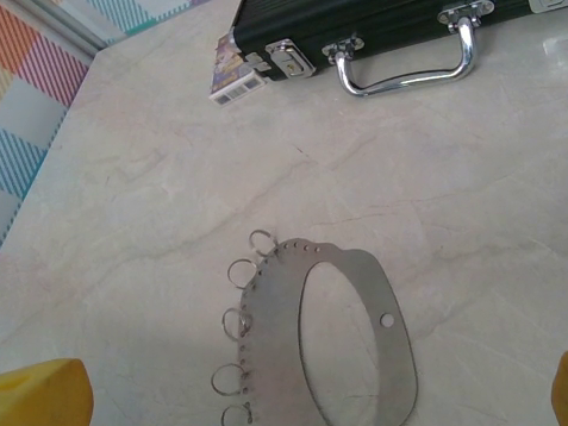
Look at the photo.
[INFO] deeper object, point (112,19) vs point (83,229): point (112,19)
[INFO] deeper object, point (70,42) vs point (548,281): point (70,42)
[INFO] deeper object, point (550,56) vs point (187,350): point (187,350)
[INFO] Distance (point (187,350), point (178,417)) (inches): 1.8
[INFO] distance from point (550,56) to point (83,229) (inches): 19.4
